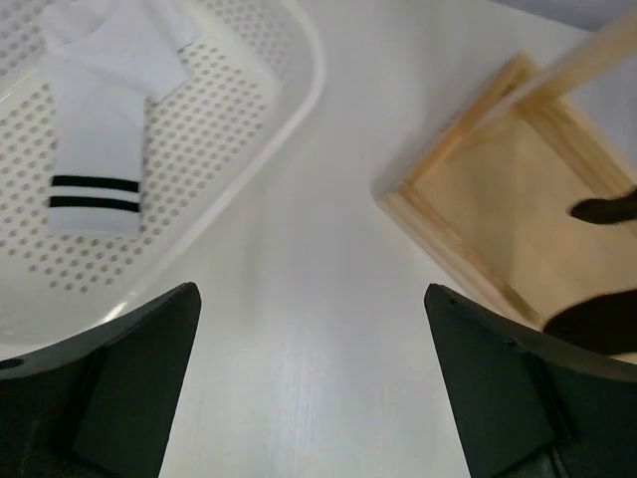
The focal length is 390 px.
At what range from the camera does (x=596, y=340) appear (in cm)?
28.3

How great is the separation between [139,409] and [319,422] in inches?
12.00

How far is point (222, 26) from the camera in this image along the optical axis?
15.30 inches

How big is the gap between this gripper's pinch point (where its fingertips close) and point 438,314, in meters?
0.046

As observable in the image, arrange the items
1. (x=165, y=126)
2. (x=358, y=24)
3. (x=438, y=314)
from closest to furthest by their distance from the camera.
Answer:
1. (x=438, y=314)
2. (x=165, y=126)
3. (x=358, y=24)

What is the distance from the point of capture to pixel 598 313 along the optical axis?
0.289 m

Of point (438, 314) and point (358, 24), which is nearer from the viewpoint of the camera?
point (438, 314)

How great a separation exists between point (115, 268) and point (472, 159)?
0.391m

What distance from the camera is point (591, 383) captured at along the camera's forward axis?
60 millimetres

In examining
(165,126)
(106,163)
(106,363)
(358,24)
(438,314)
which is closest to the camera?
(106,363)

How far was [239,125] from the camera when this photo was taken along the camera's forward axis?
15.26 inches

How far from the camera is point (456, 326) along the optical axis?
0.118 m

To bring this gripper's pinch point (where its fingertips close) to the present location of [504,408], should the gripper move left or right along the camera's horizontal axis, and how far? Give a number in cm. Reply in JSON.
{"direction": "right", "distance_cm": 4.4}

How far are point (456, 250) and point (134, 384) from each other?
333 mm

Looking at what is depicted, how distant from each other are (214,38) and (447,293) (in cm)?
37.7

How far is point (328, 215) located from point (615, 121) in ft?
1.406

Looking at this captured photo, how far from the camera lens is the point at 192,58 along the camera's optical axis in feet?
1.262

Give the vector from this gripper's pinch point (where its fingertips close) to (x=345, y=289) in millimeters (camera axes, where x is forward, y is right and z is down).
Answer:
(245, 28, 28)

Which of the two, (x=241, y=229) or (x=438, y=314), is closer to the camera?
(x=438, y=314)

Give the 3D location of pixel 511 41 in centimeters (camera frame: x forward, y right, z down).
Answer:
(49.6, 24.7, -26.0)

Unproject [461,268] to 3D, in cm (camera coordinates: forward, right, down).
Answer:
(39.2, 14.3, 2.6)

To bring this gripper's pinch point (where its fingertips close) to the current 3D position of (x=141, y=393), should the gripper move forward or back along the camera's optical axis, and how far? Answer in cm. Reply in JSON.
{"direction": "back", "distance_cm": 5.0}

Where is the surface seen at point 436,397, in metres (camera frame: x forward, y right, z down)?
(0.402, 0.121, 0.161)

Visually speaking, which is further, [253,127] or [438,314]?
[253,127]

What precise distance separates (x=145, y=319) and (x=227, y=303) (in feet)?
0.882

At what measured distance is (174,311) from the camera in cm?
12.1

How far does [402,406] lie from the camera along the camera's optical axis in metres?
0.392
